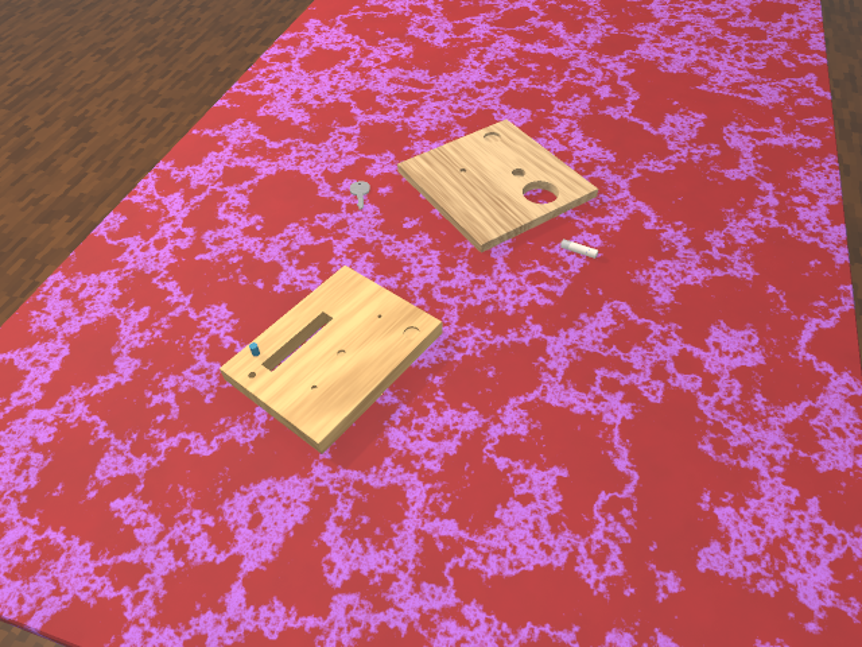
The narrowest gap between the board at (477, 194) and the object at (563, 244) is 4.4 cm.
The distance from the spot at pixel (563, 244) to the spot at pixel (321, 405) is 35.3 cm.
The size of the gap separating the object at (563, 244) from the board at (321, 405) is 19.3 cm.
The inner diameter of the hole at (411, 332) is 1.7 cm.
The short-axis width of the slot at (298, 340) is 1.6 cm.
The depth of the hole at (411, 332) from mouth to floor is 0.3 cm.
